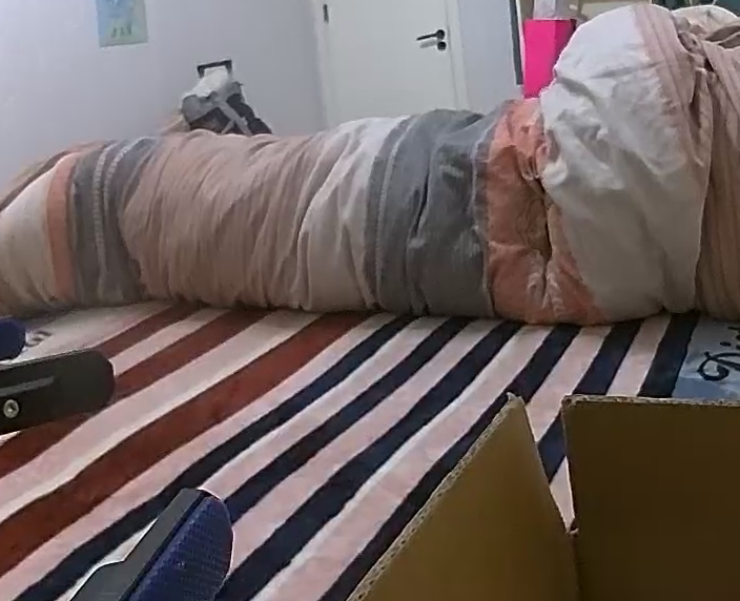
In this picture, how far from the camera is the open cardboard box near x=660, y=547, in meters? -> 0.232
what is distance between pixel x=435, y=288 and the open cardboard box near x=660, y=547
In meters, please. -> 0.554
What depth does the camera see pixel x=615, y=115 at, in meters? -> 0.590
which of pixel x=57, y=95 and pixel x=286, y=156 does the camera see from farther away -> pixel x=57, y=95
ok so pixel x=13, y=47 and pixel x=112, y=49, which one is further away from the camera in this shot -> pixel x=112, y=49
